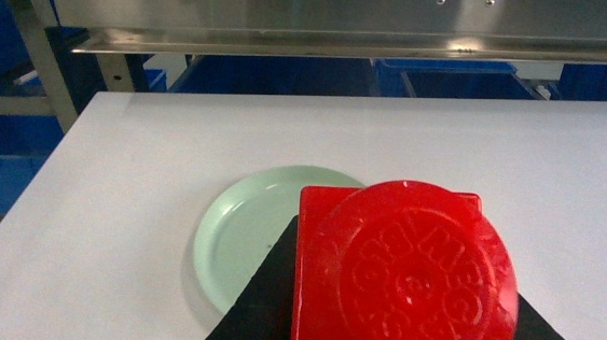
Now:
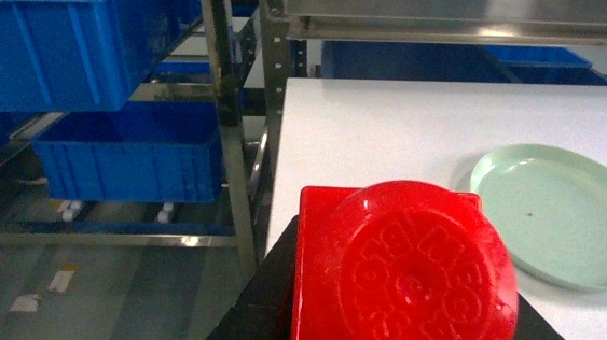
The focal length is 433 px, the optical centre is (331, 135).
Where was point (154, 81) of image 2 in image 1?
out of view
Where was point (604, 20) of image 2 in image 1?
[409, 30]
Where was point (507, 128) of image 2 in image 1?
[306, 147]
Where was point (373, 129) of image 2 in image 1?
[158, 149]
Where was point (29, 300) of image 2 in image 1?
out of view
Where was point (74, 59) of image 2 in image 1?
out of view
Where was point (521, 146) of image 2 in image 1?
[297, 169]
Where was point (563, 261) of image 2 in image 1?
hidden
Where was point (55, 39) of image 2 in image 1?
out of view
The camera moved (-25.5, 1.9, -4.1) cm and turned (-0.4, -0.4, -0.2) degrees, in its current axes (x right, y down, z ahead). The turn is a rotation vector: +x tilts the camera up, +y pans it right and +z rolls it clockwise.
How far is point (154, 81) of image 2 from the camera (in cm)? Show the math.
In image 1: out of view, so can't triangulate
Depth ≈ 75.7 cm
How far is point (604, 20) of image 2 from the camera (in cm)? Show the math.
In image 1: (409, 30)
Lens distortion: small
Corrected for the turn = (409, 30) rotated by (0.4, 0.4, 0.2) degrees = (413, 27)
Parallax in x = 413 − 604 = -191 px
Pixels from centre = 413 − 331 = 82 px
Depth = (focal length × move right − pixels from centre × move ahead) / parallax = (433 × (-25.5) − 82 × (-4.1)) / (-191) = (-11041.5 − (-336.2)) / (-191) = -10705.3 / (-191) = 56.0 cm
